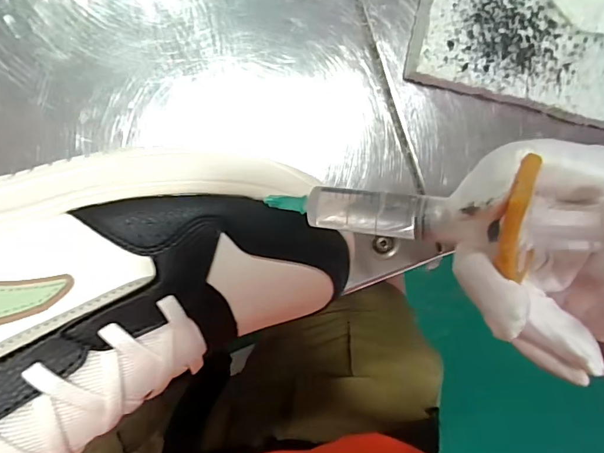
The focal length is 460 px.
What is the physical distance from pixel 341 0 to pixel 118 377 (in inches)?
9.52

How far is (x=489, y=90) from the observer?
0.281 meters

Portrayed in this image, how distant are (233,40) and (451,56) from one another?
131 millimetres

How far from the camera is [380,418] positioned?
402mm

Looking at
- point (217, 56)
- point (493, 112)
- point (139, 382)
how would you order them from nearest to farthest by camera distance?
point (139, 382)
point (217, 56)
point (493, 112)

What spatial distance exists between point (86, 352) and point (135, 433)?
0.341m

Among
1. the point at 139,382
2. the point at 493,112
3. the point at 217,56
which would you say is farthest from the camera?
the point at 493,112

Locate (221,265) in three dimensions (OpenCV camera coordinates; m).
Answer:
(-0.033, 0.015, 0.188)

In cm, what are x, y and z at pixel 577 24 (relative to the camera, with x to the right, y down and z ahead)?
(17.4, -12.8, 28.6)

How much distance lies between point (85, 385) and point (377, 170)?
19.4 cm

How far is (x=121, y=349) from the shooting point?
0.177m

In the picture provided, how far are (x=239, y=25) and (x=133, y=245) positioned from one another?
0.160m

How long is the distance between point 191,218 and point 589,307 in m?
0.174

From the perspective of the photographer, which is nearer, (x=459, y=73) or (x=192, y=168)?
(x=192, y=168)

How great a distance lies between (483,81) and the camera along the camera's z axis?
0.279 metres

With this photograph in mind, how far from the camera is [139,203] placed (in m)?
0.184

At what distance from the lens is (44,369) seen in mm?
165

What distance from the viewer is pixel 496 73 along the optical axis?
0.920 feet

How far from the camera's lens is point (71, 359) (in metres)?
0.169

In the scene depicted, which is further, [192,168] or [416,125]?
[416,125]

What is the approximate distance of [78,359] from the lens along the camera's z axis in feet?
0.558

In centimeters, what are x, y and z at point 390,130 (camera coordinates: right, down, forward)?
(5.6, -6.1, 28.9)
